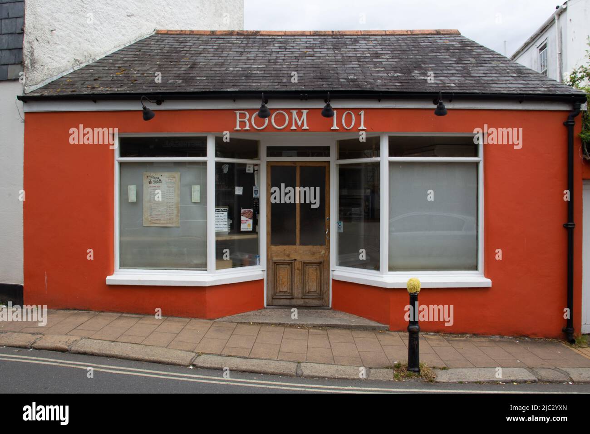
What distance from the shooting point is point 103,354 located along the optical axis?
5.59 m

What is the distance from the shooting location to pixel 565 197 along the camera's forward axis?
7.04 meters

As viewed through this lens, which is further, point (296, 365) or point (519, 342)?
point (519, 342)

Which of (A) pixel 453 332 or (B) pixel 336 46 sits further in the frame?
(B) pixel 336 46

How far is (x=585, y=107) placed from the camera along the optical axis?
707 cm

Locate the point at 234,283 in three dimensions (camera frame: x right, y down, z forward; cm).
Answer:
(-107, 117, 745)

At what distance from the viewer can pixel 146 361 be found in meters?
5.50

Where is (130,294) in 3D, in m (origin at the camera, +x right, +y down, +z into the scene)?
(-2.81, 1.33, 7.23)

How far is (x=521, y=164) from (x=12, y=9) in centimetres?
914

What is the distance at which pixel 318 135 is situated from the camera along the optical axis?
294 inches

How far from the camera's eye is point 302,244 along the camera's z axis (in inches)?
315

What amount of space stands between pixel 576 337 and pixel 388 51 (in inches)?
243

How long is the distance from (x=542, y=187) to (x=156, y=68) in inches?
284

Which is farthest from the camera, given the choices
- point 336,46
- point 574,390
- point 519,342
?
point 336,46

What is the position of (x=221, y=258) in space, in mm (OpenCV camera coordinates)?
(-1325, 738, 7582)

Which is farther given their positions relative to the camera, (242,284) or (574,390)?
(242,284)

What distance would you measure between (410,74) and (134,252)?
5887 millimetres

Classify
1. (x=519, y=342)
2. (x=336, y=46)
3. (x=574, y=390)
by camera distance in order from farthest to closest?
(x=336, y=46) → (x=519, y=342) → (x=574, y=390)

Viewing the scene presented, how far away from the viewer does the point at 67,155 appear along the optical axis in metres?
7.25

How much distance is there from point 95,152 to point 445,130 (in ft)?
19.6

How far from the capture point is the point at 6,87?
737 centimetres

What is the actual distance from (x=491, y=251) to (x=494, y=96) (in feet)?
8.43

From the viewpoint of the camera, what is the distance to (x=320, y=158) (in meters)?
7.98
